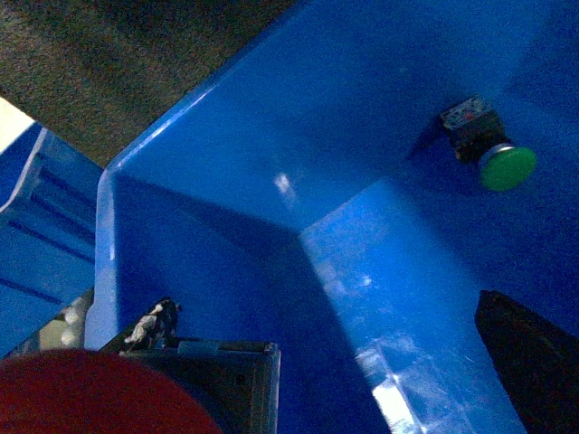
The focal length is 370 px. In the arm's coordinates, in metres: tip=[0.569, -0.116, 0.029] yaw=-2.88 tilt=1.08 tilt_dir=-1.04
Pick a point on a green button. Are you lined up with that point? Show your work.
Green button: pixel (511, 166)
Where the gripper would land if lowered straight down: (434, 366)
Error right in the picture ≈ 0.076 m
Error up in the picture ≈ 0.121 m
Picture right, in the arm's axes = (cos(yaw), sin(yaw)) = (cos(-2.88), sin(-2.88)) = (-0.966, -0.259)
Picture up, in the arm's axes = (-sin(yaw), cos(yaw)) = (0.259, -0.966)
Move = error right × picture right + error up × picture up = 0.076 × (-0.966, -0.259) + 0.121 × (0.259, -0.966) = (-0.042, -0.137) m
Target = tip + move = (0.569, -0.116) + (-0.042, -0.137) = (0.527, -0.253) m
Length of the move = √((-0.042)² + (-0.137)²) = 0.143 m
Lined up (within 0.02 m)? 0.143 ≥ 0.02, so no
